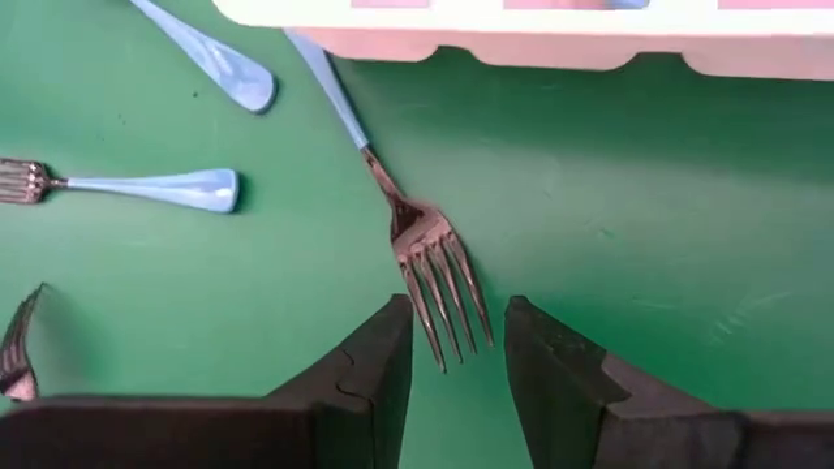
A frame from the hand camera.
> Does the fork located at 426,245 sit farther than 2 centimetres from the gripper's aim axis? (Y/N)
N
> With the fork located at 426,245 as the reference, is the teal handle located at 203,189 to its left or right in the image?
Left
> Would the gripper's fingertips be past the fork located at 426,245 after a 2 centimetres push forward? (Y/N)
N
